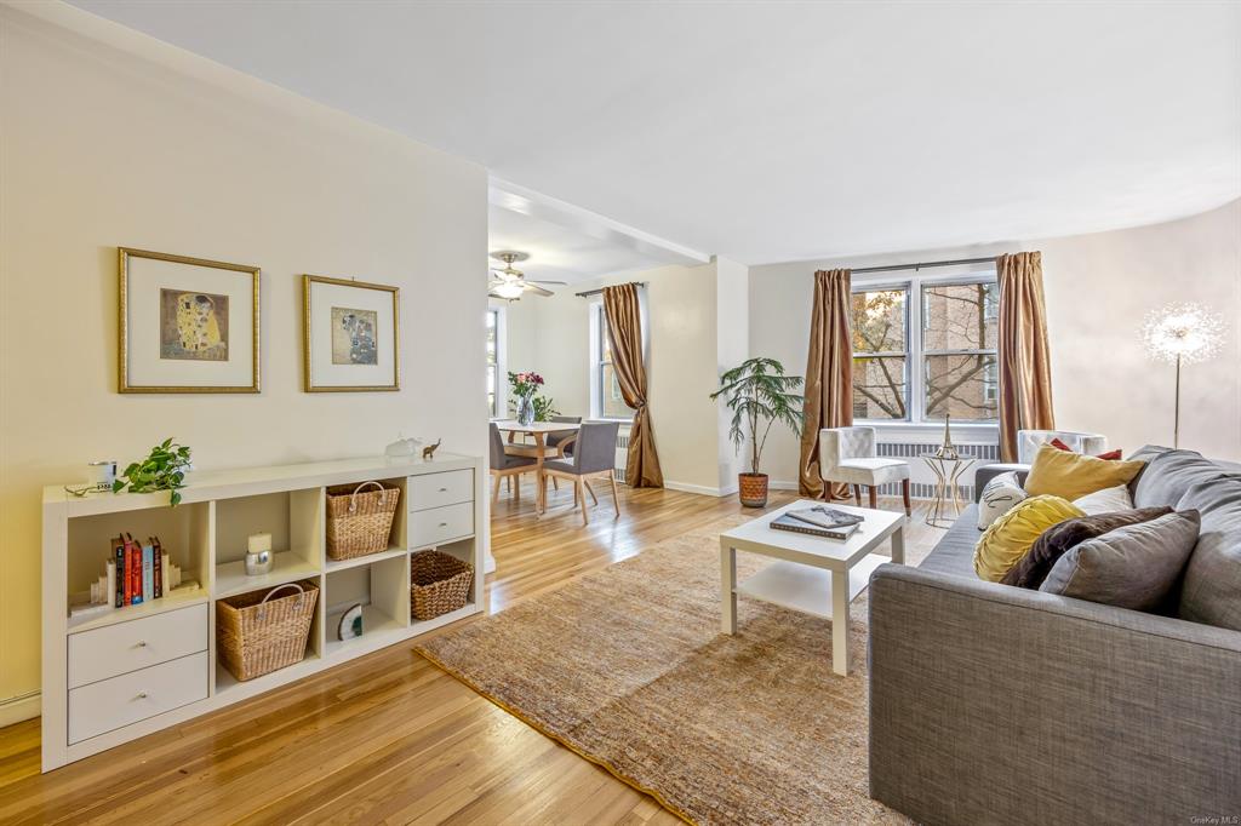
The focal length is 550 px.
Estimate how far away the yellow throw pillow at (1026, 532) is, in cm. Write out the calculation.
Edges: (977, 576), (1070, 501)
Physical span ≈ 37.1 cm
Span in pixels = √((1070 − 977)² + (576 − 501)²) = 119 px
Depth = focal length × physical span ÷ span in pixels = 550 × 37.1 ÷ 119 = 171.5 cm
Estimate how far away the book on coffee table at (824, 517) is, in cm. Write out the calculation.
Edges: (788, 510), (859, 524)
Physical span ≈ 35.5 cm
Span in pixels = √((859 − 788)² + (524 − 510)²) = 72 px
Depth = focal length × physical span ÷ span in pixels = 550 × 35.5 ÷ 72 = 271.2 cm
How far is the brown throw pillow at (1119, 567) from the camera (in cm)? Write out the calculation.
Edges: (1039, 588), (1197, 541)
Physical span ≈ 37.2 cm
Span in pixels = √((1197 − 1039)² + (588 − 541)²) = 165 px
Depth = focal length × physical span ÷ span in pixels = 550 × 37.2 ÷ 165 = 124.0 cm
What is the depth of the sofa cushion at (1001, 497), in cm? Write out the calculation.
Edges: (977, 527), (1024, 490)
Physical span ≈ 28.8 cm
Span in pixels = √((1024 − 977)² + (527 − 490)²) = 60 px
Depth = focal length × physical span ÷ span in pixels = 550 × 28.8 ÷ 60 = 264.0 cm
